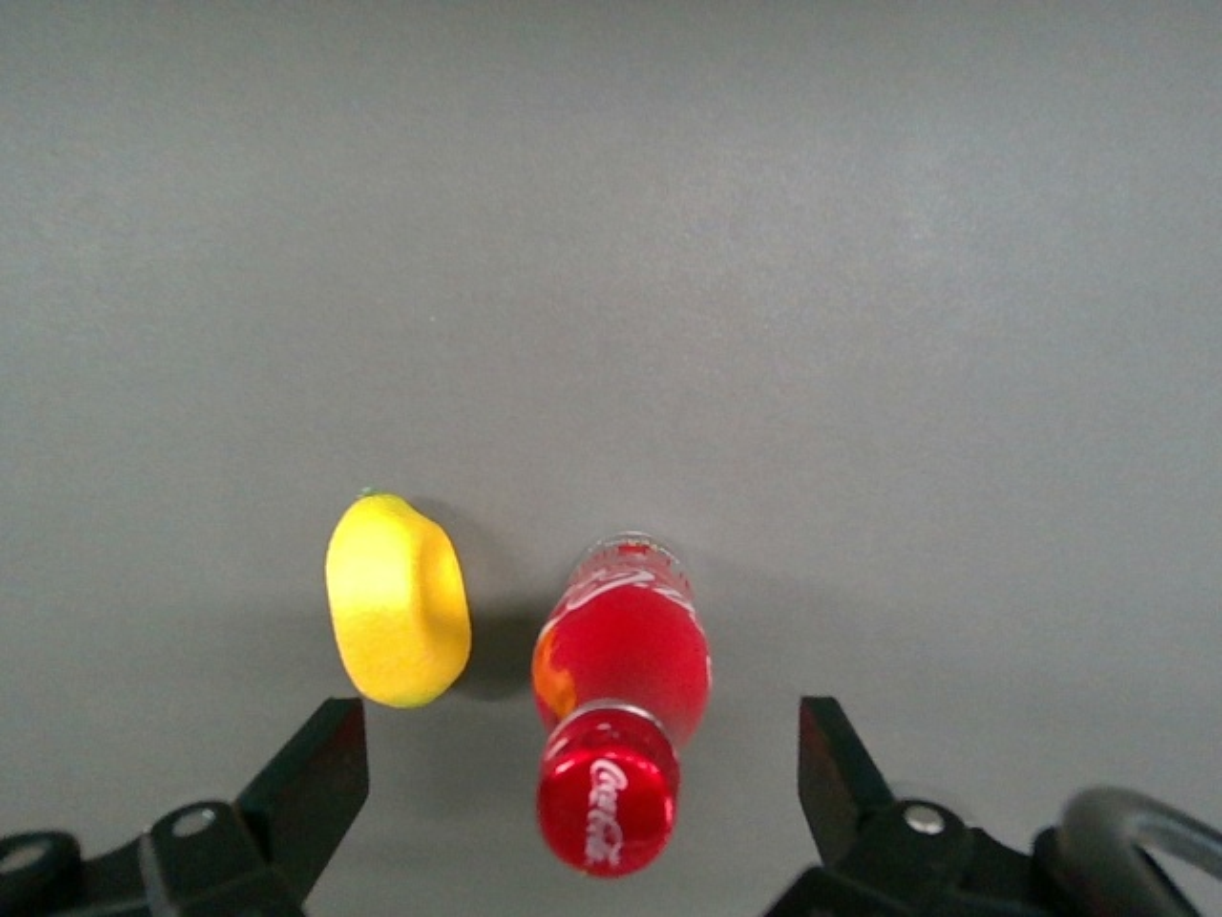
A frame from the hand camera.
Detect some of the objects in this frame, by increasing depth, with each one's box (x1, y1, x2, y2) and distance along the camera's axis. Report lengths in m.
- red coca-cola bottle: [533, 533, 710, 877], 0.165 m
- yellow mango: [325, 493, 472, 707], 0.268 m

